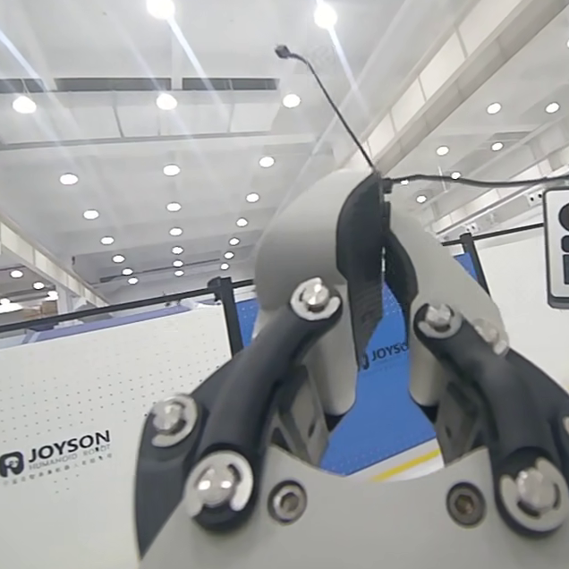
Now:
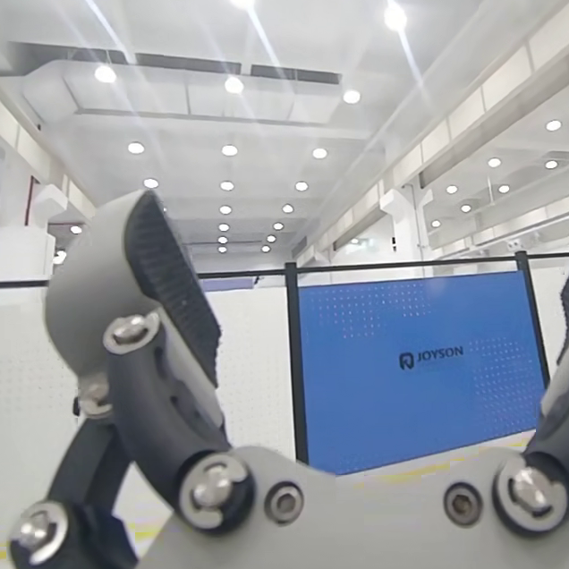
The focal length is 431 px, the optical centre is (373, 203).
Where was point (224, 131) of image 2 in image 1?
[161, 150]
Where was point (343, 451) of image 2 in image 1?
hidden
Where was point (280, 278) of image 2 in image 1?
[219, 295]
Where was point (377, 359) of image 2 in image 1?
hidden
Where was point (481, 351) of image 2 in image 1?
hidden
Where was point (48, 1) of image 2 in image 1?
out of view
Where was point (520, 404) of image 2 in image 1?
hidden
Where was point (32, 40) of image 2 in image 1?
out of view
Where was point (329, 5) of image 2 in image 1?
[255, 10]
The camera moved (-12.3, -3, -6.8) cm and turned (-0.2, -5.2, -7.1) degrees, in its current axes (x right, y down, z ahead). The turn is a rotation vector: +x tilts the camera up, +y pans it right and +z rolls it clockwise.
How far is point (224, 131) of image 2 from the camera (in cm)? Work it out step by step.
In image 1: (161, 150)
Lens distortion: small
With the camera's turn undone = (161, 150) rotated by (0.2, 5.2, 7.1) degrees = (215, 128)
Shift in x = 215 − 224 = -9 px, too small to triangulate
Depth ≈ 766.5 cm
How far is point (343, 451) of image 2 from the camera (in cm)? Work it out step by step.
In image 1: hidden, so can't triangulate
Depth ≈ 202.9 cm
